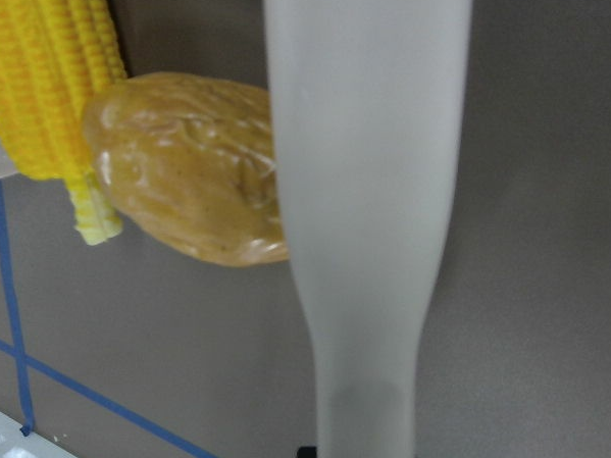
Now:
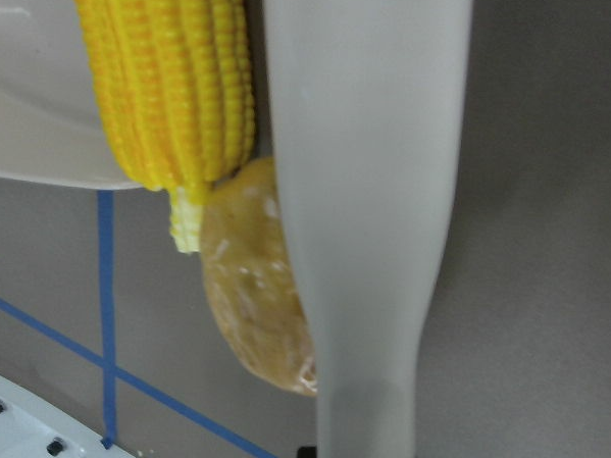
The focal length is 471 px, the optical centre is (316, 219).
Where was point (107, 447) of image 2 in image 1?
[26, 434]
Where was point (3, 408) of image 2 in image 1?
out of view
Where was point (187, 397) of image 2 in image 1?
[85, 379]
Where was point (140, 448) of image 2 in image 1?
[56, 433]
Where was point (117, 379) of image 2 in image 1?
[29, 368]
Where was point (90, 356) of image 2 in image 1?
[3, 347]
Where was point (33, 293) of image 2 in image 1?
out of view
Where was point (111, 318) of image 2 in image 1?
[16, 309]
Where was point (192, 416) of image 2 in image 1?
[92, 397]
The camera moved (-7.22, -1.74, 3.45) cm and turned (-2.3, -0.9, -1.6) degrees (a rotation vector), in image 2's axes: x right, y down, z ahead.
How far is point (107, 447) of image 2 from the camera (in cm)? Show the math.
In image 1: (26, 434)
Lens distortion: small
With the camera's turn undone = (26, 434) rotated by (2.3, 0.9, 1.6) degrees = (35, 402)
Shift in x = 35 − 107 = -72 px
Pixels from centre = 35 − 316 = -281 px
Depth = (focal length × move right − pixels from centre × move ahead) / shift = (471 × (-7.22) − (-281) × 3.45) / (-72) = (-3400.62 − (-969.45)) / (-72) = -2431.17 / (-72) = 33.8 cm
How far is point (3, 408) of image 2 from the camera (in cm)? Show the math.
In image 1: out of view, so can't triangulate
Depth by eye ≈ 35.4 cm
